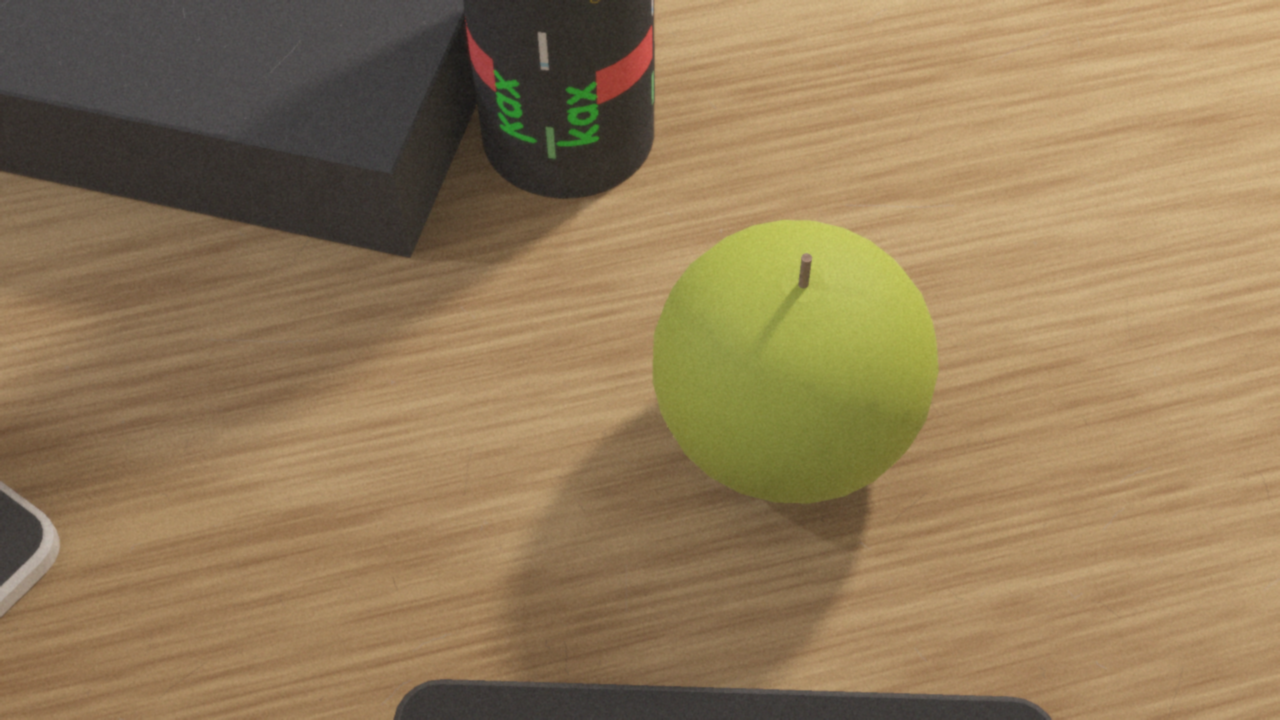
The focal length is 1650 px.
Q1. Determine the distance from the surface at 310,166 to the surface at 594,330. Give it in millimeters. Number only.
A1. 88

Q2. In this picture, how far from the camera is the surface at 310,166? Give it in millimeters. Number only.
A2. 444

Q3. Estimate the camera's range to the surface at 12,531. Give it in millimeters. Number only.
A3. 412

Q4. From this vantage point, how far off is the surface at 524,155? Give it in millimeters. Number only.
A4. 468

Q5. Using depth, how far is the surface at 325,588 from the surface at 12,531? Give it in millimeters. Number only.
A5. 79

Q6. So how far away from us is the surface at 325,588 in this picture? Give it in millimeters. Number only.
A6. 412

